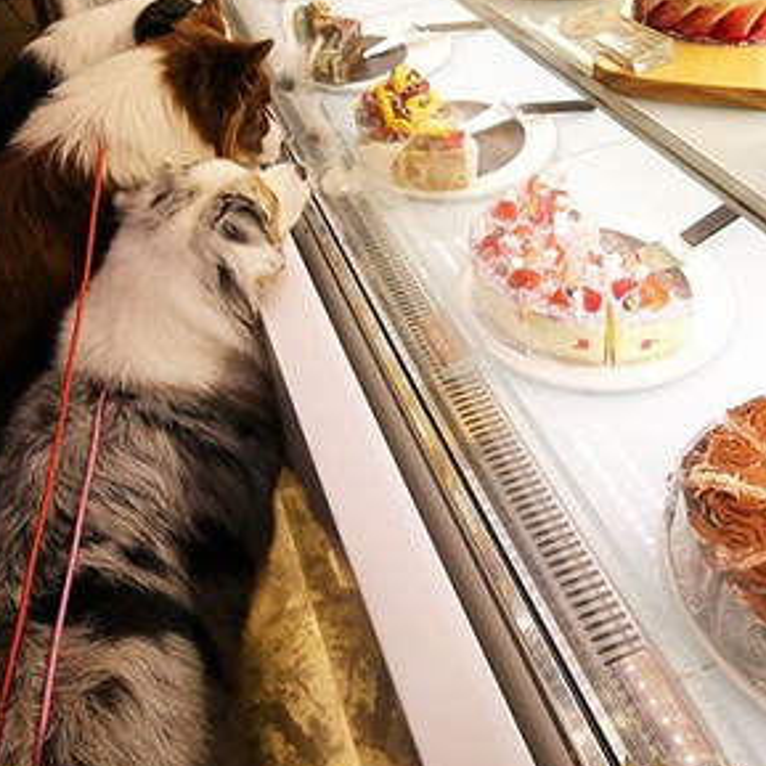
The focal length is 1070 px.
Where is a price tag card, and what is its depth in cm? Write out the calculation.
Position in the image: (634, 46)
Opposite edges: (592, 38), (671, 56)
Size in pixels = √((671 − 592)² + (56 − 38)²) = 81 px
Real size ≈ 6.9 cm
Distance = focal length × real size / size in pixels = 1070 × 6.9 / 81 = 91.1 cm
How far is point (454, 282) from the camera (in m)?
1.171
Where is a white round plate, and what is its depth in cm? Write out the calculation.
Position in the image: (642, 372)
Opposite edges: (494, 356), (732, 324)
Size in pixels = √((732 − 494)² + (356 − 324)²) = 240 px
Real size ≈ 23.4 cm
Distance = focal length × real size / size in pixels = 1070 × 23.4 / 240 = 104.3 cm
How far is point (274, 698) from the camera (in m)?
1.288
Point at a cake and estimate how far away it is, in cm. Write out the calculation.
Position in the image: (571, 284)
Opposite edges: (473, 226), (679, 345)
Size in pixels = √((679 − 473)² + (345 − 226)²) = 238 px
Real size ≈ 23.8 cm
Distance = focal length × real size / size in pixels = 1070 × 23.8 / 238 = 107.0 cm
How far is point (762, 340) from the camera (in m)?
1.035
